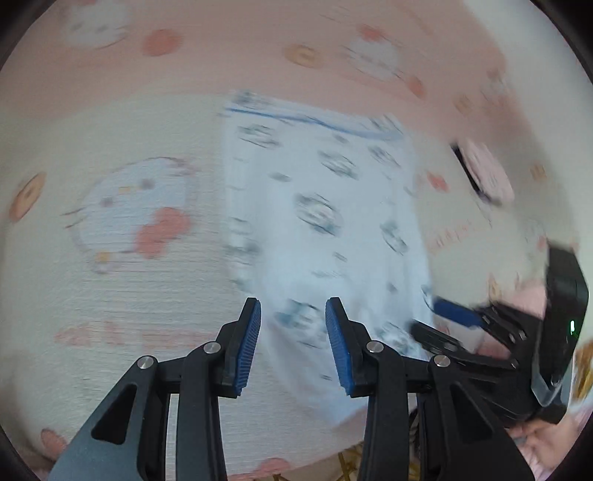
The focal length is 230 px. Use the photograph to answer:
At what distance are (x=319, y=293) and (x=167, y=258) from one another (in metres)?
0.13

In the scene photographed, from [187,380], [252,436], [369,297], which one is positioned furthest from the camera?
[369,297]

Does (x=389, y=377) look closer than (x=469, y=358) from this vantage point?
Yes

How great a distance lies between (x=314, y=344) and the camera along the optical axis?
0.17 m

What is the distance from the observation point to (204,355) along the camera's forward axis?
0.245ft

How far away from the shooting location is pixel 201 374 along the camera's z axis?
0.210 feet

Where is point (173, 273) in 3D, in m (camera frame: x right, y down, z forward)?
(-0.095, 0.021, 0.160)

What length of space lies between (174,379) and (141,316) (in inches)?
4.15

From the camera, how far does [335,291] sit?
0.19 m

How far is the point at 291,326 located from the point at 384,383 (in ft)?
0.38

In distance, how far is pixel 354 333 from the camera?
9.0 centimetres

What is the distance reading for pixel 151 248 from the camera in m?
0.16

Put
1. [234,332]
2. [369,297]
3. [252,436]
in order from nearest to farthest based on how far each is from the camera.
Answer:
[234,332] < [252,436] < [369,297]

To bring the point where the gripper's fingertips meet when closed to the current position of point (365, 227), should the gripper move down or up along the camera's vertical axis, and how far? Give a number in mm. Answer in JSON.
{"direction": "up", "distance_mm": 55}

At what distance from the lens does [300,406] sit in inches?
5.91

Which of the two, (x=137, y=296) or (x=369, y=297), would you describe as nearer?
(x=137, y=296)

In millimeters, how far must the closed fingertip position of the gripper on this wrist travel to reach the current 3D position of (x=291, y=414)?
99

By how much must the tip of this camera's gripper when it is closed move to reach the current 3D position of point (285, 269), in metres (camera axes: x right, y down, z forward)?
(-0.008, -0.016, 0.057)

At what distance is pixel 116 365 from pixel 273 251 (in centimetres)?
16.7

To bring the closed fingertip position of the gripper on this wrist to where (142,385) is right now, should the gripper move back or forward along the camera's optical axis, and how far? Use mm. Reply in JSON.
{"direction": "back", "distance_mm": 76}

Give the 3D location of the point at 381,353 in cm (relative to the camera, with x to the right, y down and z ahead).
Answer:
(3.3, 4.0, 7.5)

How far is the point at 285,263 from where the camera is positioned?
18.9 cm

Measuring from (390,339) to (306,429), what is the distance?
0.11 metres

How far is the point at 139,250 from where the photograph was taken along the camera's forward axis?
15.7 centimetres

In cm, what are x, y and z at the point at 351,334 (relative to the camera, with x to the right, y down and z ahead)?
(2.3, 3.7, 8.9)

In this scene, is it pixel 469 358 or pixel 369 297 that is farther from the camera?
pixel 369 297

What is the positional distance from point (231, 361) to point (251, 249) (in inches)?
4.64
